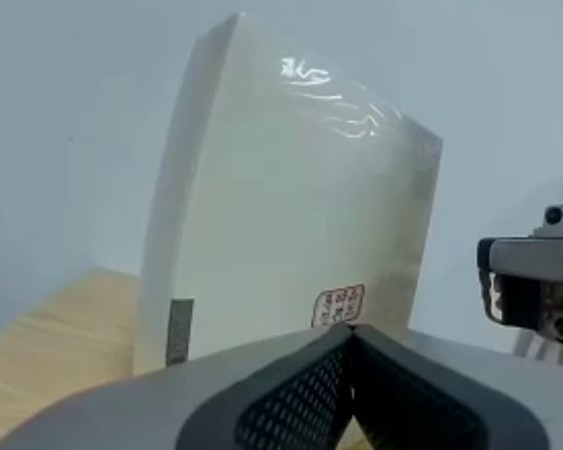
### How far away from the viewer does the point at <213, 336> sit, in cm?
16.8 cm.

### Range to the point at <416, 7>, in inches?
25.2 in.

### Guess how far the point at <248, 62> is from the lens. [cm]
14.7 cm.

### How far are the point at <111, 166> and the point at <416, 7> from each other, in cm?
84.8 cm.

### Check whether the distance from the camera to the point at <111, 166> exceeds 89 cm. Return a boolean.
False

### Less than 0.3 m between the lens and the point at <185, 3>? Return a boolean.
False

